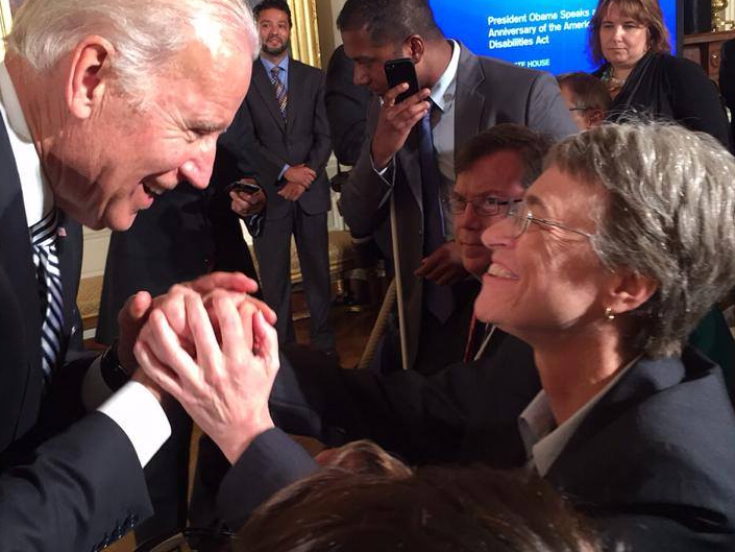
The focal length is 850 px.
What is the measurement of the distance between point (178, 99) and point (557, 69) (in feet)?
15.4

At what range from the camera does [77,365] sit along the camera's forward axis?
1.55m

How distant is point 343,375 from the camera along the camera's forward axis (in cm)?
179

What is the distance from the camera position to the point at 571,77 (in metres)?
3.36

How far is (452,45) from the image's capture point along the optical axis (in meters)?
2.75

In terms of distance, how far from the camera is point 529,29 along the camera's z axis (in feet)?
17.6

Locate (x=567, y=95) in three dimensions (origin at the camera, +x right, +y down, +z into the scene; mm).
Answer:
(787, -710, 3327)

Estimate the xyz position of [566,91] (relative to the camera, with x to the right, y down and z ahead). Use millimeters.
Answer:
(785, -728, 3336)

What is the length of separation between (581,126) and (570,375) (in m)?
1.92

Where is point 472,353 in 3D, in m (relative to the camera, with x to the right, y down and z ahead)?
(0.27, 0.19, 2.16)

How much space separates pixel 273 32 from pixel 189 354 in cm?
418

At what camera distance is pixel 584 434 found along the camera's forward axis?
131cm

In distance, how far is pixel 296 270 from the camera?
6093mm

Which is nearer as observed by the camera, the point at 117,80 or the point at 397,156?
the point at 117,80

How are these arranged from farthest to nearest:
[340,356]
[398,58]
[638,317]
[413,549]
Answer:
[340,356]
[398,58]
[638,317]
[413,549]

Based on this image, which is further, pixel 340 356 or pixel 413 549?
pixel 340 356

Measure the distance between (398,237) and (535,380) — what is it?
115 cm

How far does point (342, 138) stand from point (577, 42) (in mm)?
1763

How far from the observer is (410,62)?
8.45 feet

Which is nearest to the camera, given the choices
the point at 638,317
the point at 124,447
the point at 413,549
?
the point at 413,549

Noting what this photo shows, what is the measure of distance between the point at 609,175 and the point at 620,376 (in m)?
0.33

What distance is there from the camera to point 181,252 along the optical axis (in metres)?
3.79

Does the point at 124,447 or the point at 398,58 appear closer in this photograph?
the point at 124,447
